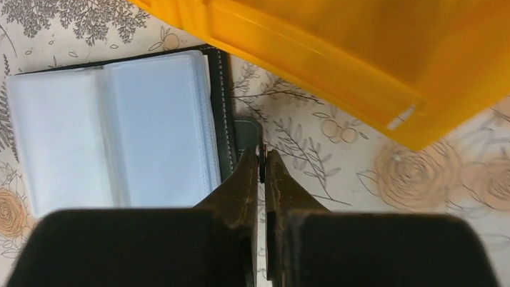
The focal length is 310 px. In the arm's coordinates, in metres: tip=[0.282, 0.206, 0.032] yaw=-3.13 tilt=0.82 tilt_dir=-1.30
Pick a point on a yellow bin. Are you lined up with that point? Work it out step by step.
Yellow bin: at (409, 29)
Spot straight below the gripper: (275, 147)
Error right in the image ≈ 0.068 m
Error up in the image ≈ 0.061 m
Image right, in the arm's axes = (cos(yaw), sin(yaw)) = (cos(-3.13), sin(-3.13)) = (-1.000, -0.012)
Image up, in the arm's axes = (-sin(yaw), cos(yaw)) = (0.012, -1.000)
Move = error right · image right + error up · image up = 0.068 · (-1.000, -0.012) + 0.061 · (0.012, -1.000) = (-0.067, -0.062) m
Target = tip + move = (0.282, 0.206) + (-0.067, -0.062) = (0.215, 0.144) m
Length of the move = √((-0.067)² + (-0.062)²) = 0.091 m
Lined up (within 0.02 m)? 0.091 ≥ 0.02, so no
